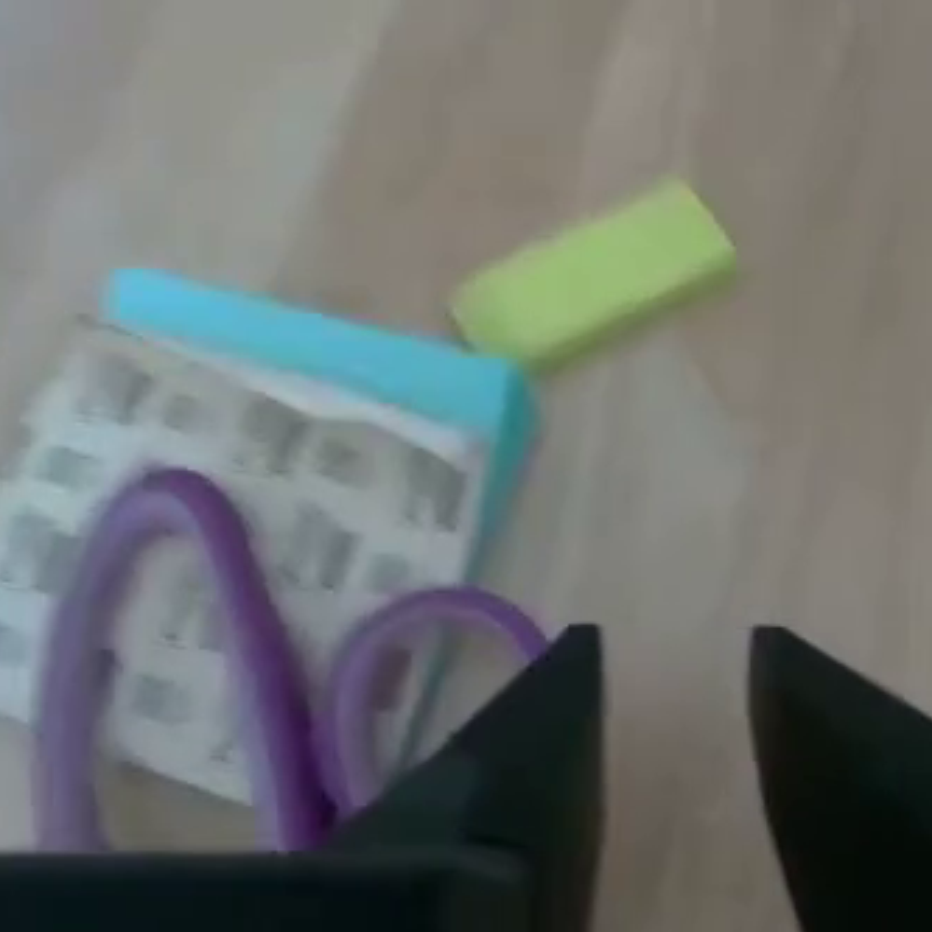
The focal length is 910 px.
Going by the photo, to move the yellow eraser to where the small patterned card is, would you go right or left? Left.
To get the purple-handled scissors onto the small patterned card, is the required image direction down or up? Up.
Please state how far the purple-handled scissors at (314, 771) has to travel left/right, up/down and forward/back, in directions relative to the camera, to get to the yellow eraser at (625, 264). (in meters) Right: 0.045 m; up: 0.081 m; forward: 0.033 m.
